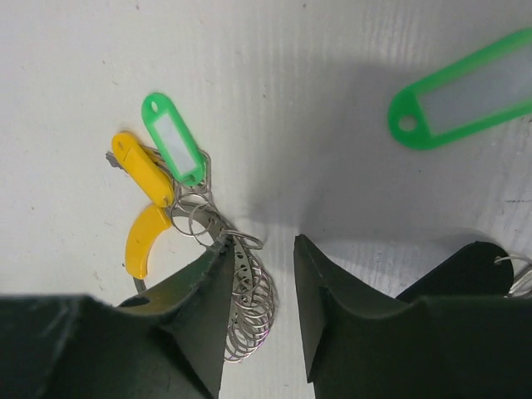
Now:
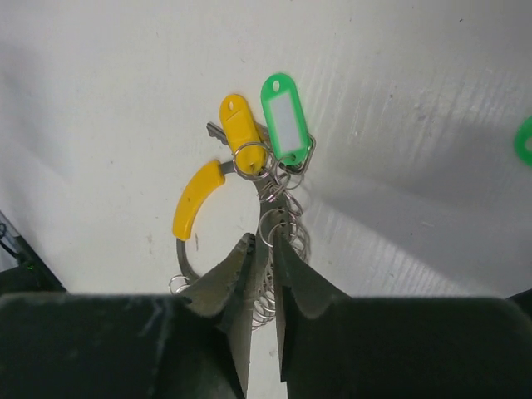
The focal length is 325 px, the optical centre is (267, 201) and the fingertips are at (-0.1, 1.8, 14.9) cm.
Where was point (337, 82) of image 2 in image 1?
[209, 91]
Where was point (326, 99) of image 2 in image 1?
[204, 111]
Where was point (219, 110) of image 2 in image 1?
[112, 147]
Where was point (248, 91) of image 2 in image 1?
[131, 117]
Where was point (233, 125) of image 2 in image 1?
[131, 164]
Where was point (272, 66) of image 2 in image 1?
[144, 84]
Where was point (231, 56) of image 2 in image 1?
[103, 82]
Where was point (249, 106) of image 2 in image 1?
[137, 136]
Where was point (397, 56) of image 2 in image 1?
[258, 54]
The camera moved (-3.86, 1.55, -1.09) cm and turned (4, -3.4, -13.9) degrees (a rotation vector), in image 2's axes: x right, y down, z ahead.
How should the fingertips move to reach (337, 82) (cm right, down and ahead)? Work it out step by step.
Match in image 1: (209, 91)
Lens distortion: small
Corrected for the turn = (209, 91) rotated by (-4, 3.4, 13.9) degrees = (254, 108)
Parallax in x = 254 - 337 = -83 px
Pixels from centre = 254 - 267 = -13 px
Depth = (focal length * move right - pixels from centre * move ahead) / parallax = (325 * (-3.86) - (-13) * (-1.09)) / (-83) = (-1254.5 - 14.17) / (-83) = -1268.67 / (-83) = 15.3 cm
Right of the camera = (x - centre x) * depth / focal length = (337 - 267) * 15.3 / 325 = 3.3 cm
Down from the camera = (y - centre y) * depth / focal length = (82 - 201) * 15.3 / 325 = -5.6 cm
Offset = (right, down, depth) - fingertips = (3.3, -5.6, 15.3) - (-0.1, 1.8, 14.9) = (3.4, -7.4, 0.4) cm
Is that point where the fingertips would close? no
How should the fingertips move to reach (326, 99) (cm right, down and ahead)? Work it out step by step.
Match in image 1: (204, 111)
Lens distortion: small
Corrected for the turn = (204, 111) rotated by (-4, 3.4, 13.9) degrees = (245, 126)
Parallax in x = 245 - 326 = -81 px
Pixels from centre = 245 - 267 = -22 px
Depth = (focal length * move right - pixels from centre * move ahead) / parallax = (325 * (-3.86) - (-22) * (-1.09)) / (-81) = (-1254.5 - 23.98) / (-81) = -1278.48 / (-81) = 15.8 cm
Right of the camera = (x - centre x) * depth / focal length = (326 - 267) * 15.8 / 325 = 2.9 cm
Down from the camera = (y - centre y) * depth / focal length = (99 - 201) * 15.8 / 325 = -5.0 cm
Offset = (right, down, depth) - fingertips = (2.9, -5.0, 15.8) - (-0.1, 1.8, 14.9) = (3.0, -6.8, 0.9) cm
Is that point where the fingertips would close? no
